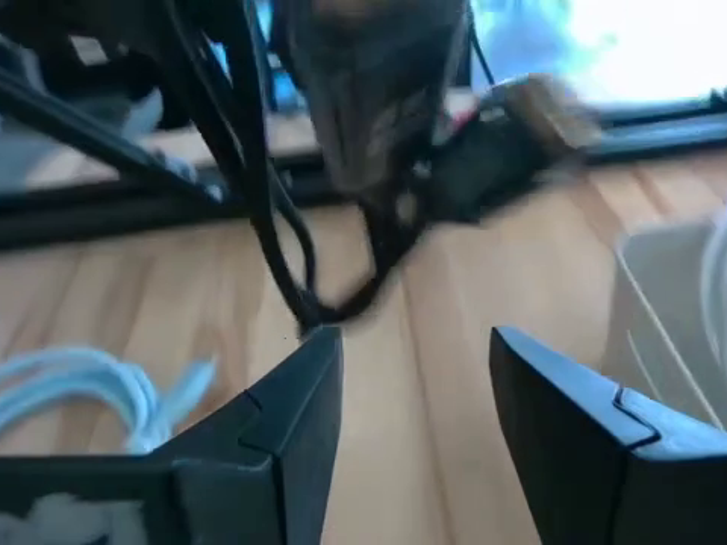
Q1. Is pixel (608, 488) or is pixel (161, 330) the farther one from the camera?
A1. pixel (161, 330)

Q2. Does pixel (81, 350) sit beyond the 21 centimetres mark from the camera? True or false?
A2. True.

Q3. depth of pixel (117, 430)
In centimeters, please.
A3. 27.6

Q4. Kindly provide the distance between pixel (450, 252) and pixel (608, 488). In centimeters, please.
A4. 28.8

